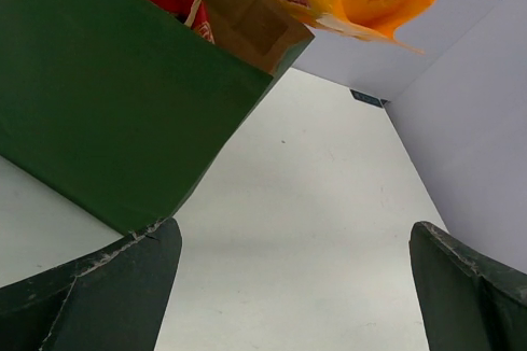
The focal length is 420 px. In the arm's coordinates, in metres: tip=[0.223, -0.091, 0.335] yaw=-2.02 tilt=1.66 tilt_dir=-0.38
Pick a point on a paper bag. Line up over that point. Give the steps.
Paper bag: at (89, 92)
Spot straight below the gripper: below the image
Offset right in the image ≈ -0.098 m
Offset up in the image ≈ 0.192 m
Image right, in the arm's axes = (cos(yaw), sin(yaw)) = (cos(-2.02), sin(-2.02)) = (-0.434, -0.901)
Image up, in the arm's axes = (-sin(yaw), cos(yaw)) = (0.901, -0.434)
Move = offset right × image right + offset up × image up = -0.098 × (-0.434, -0.901) + 0.192 × (0.901, -0.434) = (0.216, 0.005) m
New position = tip + move = (0.223, -0.091) + (0.216, 0.005) = (0.439, -0.086) m
Distance to move = √(0.216² + 0.005²) = 0.216 m
Lined up to begin with (within 0.02 m)? 0.216 ≥ 0.02, so no
